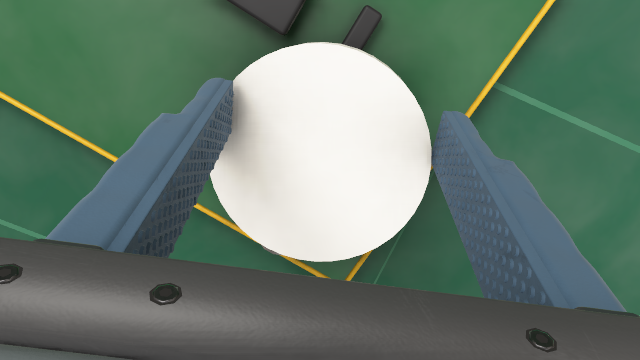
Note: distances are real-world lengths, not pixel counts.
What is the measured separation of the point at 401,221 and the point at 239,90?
0.093 meters

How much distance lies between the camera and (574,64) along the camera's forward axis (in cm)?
24.3

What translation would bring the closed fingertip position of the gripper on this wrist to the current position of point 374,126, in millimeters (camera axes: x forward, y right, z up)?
(-2, 17, -3)

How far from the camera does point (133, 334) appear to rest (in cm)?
6.5

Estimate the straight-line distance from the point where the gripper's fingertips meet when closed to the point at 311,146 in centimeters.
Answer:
1.5

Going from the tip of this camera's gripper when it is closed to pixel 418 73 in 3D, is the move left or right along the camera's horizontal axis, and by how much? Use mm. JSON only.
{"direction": "right", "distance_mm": 43}

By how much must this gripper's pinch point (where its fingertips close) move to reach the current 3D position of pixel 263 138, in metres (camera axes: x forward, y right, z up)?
(0.004, -0.032, -0.007)

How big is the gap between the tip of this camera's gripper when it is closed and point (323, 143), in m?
0.011

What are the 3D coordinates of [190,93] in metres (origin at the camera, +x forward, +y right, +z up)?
(0.244, -0.067, 0.044)

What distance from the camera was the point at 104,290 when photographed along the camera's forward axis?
7.1 cm

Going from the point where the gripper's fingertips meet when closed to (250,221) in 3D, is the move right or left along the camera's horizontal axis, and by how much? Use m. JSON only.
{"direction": "left", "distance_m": 0.039}

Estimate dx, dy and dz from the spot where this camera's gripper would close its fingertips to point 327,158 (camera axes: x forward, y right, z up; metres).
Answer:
(0.004, -0.003, -0.016)

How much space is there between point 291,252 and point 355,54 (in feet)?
0.314

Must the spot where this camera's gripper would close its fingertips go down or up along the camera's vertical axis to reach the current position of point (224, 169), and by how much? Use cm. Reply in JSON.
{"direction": "down", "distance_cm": 2.1}

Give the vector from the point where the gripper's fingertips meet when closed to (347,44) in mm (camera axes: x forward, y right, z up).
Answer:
(22, 7, 40)

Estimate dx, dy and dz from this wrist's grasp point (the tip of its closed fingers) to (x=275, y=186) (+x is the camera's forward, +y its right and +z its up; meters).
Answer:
(0.010, -0.027, -0.029)

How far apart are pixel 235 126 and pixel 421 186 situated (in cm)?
8.6

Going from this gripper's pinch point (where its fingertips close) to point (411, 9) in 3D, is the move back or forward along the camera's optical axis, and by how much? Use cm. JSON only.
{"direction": "forward", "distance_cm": 2.1}

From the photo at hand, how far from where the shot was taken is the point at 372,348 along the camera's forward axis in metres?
0.068

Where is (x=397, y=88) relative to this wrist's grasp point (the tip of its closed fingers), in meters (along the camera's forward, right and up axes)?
(-0.008, 0.026, 0.013)
